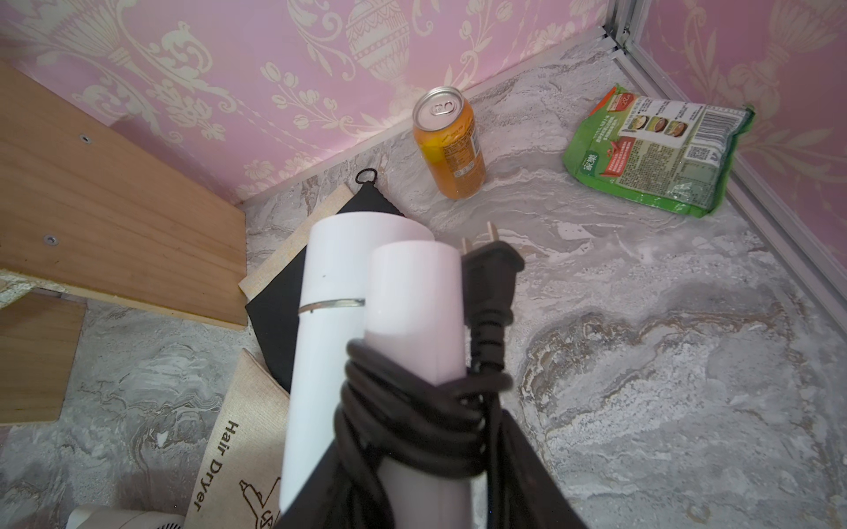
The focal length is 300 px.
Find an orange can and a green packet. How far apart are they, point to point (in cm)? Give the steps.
Orange can: at (451, 147), depth ≈ 29.9 cm
Green packet: at (655, 151), depth ≈ 30.5 cm
Gap across the image ≈ 21.1 cm
Depth gap = 30.5 - 29.9 = 0.6 cm
Straight-line distance = sqrt(gap across the image^2 + depth gap^2) = sqrt(21.1^2 + 0.6^2) = 21.1 cm
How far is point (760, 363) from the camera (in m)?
0.24
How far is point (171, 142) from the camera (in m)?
0.44
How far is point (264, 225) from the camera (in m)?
0.50
